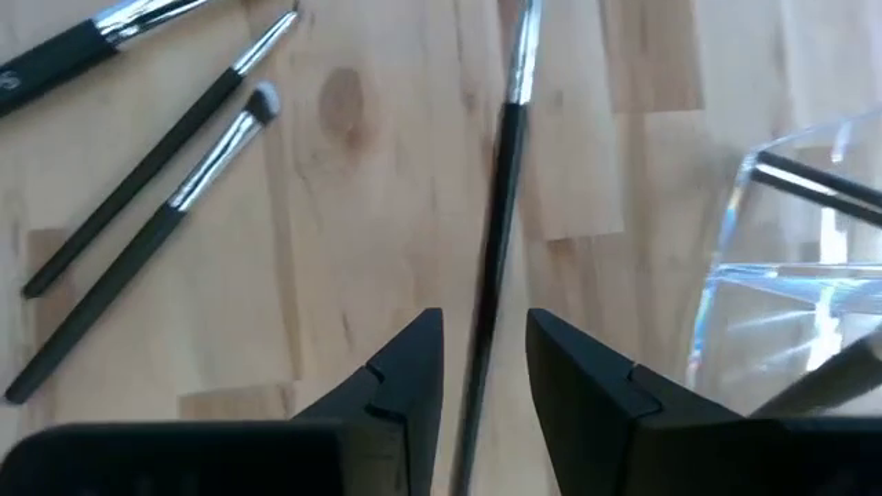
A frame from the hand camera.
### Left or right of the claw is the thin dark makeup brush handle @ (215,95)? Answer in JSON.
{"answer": "left"}

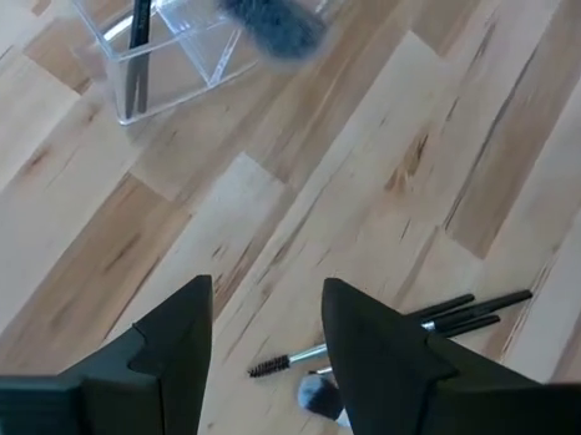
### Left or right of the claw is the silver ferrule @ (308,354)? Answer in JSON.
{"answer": "right"}

